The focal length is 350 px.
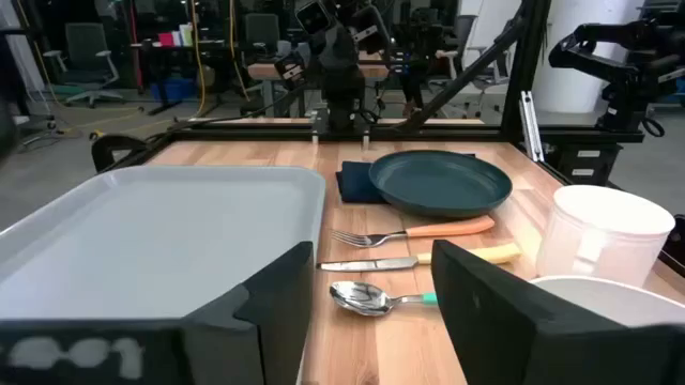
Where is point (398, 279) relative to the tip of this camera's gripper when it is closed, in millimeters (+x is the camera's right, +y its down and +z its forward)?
(44, 65, 241)

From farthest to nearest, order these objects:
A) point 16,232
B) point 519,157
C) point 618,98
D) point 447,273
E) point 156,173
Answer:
point 618,98, point 519,157, point 156,173, point 16,232, point 447,273

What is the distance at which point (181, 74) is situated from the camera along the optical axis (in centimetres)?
426.5

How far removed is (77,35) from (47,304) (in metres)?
4.933

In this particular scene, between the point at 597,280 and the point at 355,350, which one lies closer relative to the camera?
the point at 597,280

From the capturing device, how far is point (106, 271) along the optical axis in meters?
0.356

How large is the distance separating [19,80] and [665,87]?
5.090 metres

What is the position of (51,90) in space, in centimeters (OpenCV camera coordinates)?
(-332.7, -120.3, 389.2)

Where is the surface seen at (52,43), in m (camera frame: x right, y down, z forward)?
(-3.290, -1.725, 3.866)

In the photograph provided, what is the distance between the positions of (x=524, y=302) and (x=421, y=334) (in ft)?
0.804

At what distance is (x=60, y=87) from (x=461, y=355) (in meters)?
5.247

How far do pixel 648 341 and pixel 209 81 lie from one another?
15.721 feet

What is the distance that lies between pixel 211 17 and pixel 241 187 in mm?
4286

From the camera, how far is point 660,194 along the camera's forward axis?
97.16 inches

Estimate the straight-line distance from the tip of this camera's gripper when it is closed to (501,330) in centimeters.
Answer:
4.7

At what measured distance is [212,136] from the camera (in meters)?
0.752

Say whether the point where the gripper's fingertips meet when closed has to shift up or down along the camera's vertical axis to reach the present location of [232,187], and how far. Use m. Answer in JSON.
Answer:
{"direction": "up", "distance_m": 0.032}

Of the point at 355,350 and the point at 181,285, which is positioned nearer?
the point at 355,350

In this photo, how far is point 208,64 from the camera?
13.727ft

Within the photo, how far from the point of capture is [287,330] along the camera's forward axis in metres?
0.072

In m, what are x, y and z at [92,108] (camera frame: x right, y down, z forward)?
(-3.109, -1.082, 4.226)

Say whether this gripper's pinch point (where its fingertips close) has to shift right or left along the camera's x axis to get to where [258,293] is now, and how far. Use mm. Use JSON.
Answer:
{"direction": "left", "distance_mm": 28}

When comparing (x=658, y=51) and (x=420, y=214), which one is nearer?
(x=420, y=214)

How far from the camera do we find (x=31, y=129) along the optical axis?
348.4cm

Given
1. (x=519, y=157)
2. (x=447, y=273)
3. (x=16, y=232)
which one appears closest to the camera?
(x=447, y=273)

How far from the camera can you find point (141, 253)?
0.382 metres

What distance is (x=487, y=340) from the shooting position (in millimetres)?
74
